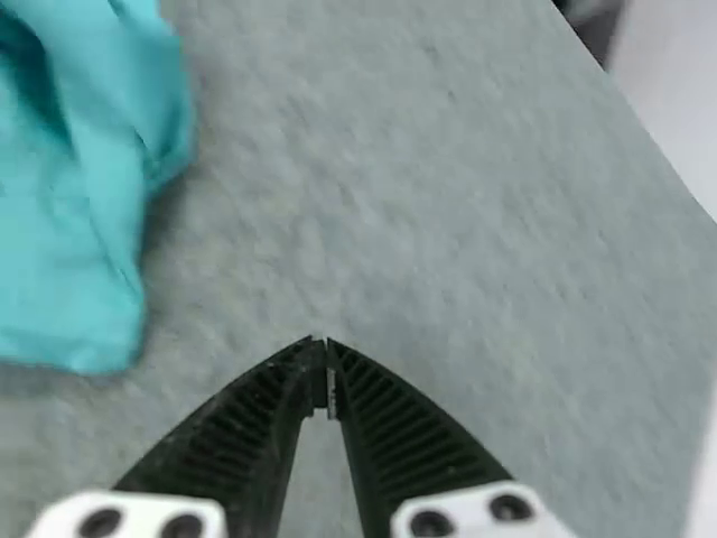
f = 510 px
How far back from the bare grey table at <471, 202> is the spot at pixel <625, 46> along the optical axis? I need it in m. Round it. 0.45 m.
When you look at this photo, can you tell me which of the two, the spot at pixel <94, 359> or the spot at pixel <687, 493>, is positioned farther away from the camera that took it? The spot at pixel <687, 493>.
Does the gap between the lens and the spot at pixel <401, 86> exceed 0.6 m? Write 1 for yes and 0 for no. 0
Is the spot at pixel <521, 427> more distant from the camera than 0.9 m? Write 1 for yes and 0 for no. 0
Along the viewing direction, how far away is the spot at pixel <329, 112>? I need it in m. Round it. 0.31 m.
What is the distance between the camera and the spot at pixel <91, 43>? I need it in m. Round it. 0.19 m.
